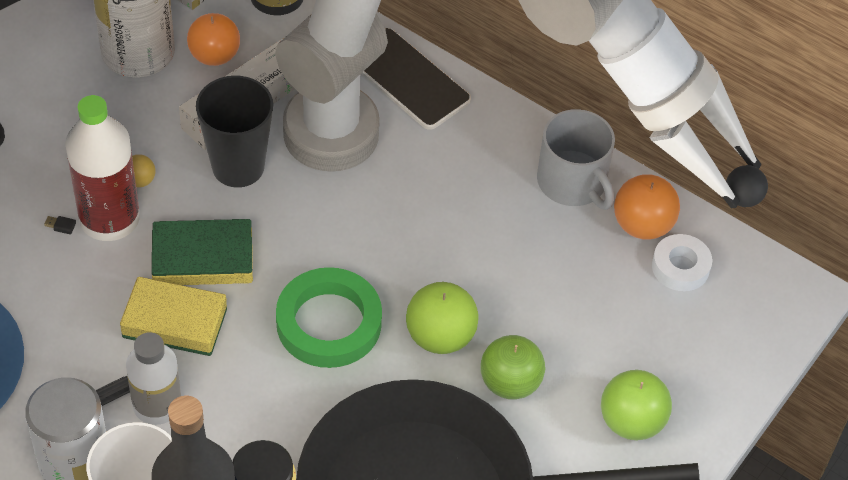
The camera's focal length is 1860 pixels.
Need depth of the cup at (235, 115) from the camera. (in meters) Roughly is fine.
The distance between the lens and the cup at (235, 115) is 2.1 m.
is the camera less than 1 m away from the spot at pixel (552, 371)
No
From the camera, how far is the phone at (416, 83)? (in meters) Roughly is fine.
The depth of the phone at (416, 83) is 2.2 m.
